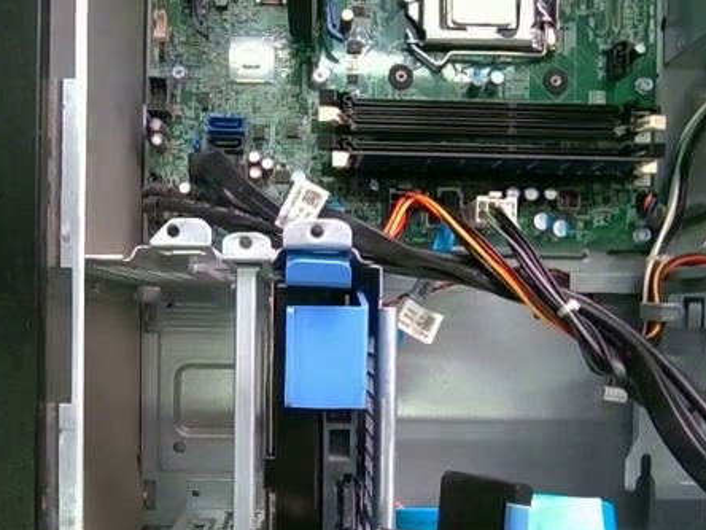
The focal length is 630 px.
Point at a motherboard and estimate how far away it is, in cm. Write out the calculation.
Location: (474, 72)
Endpoints: (148, 94), (655, 94)
Size in the image = 655 - 148 = 507 px
Actual size ≈ 24.2 cm
Depth = focal length · actual size / size in the image = 630 · 24.2 / 507 = 30.1 cm
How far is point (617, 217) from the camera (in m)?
0.304
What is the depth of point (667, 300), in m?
0.282
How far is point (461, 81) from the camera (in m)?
0.300
